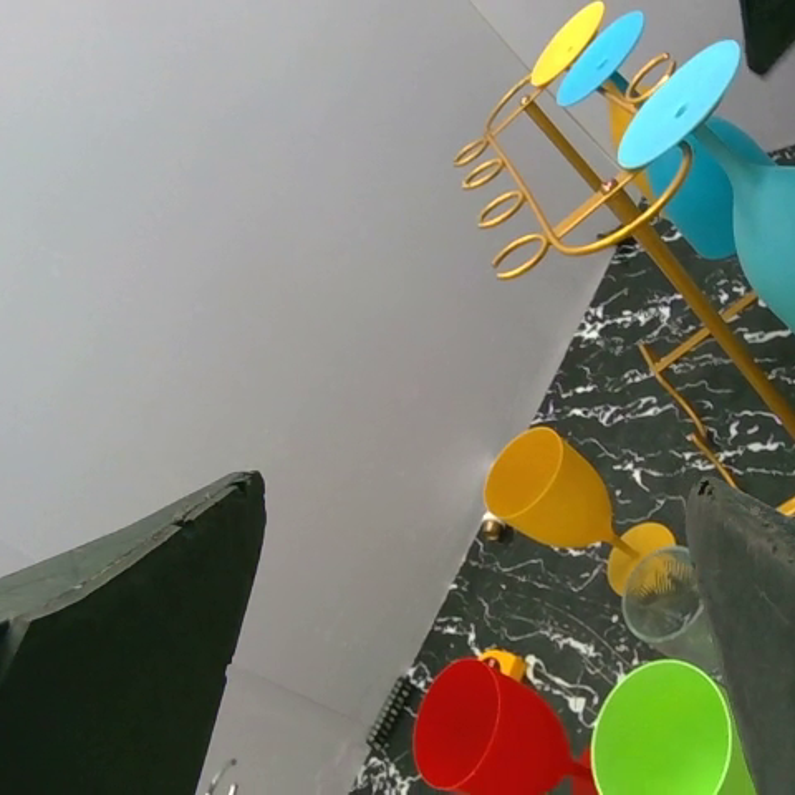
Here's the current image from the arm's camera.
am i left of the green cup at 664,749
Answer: yes
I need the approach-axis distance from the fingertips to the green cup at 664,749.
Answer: approximately 2.3 cm
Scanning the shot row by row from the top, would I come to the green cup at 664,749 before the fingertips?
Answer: no
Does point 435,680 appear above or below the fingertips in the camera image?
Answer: below
